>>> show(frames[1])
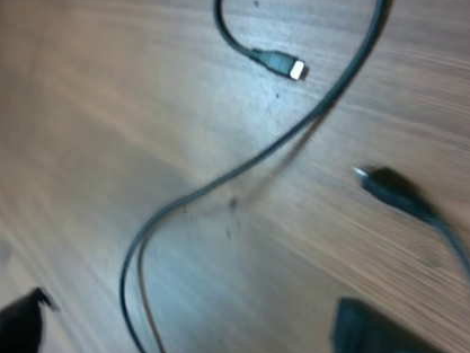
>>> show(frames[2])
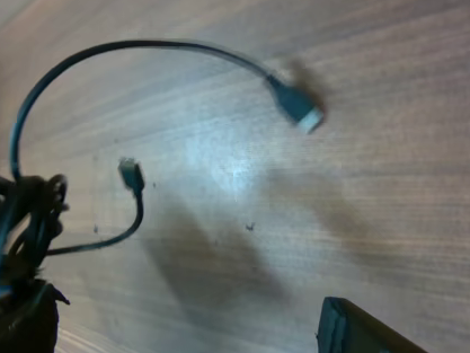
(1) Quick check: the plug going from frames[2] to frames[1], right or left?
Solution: right
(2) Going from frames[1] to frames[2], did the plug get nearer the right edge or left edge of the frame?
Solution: left edge
